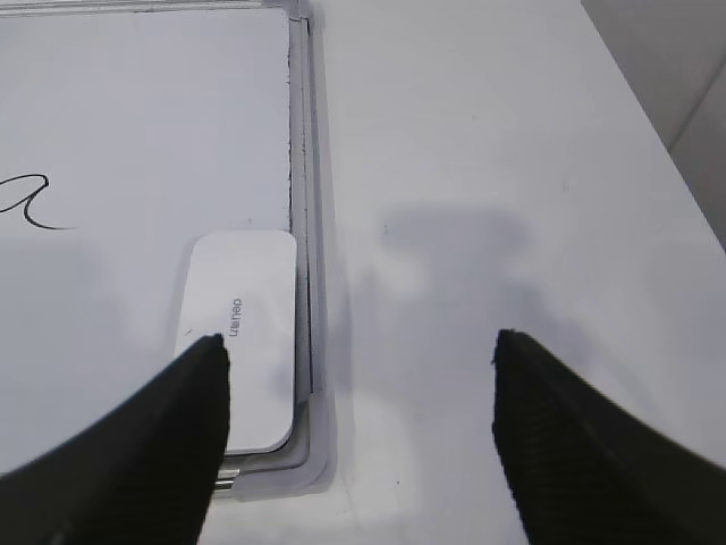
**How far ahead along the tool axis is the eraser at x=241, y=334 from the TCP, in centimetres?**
14.7 centimetres.

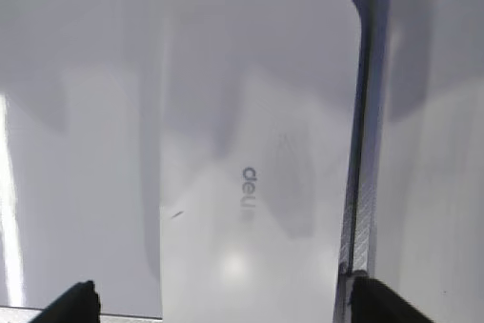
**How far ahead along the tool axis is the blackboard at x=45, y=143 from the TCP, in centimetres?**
9.7 centimetres.

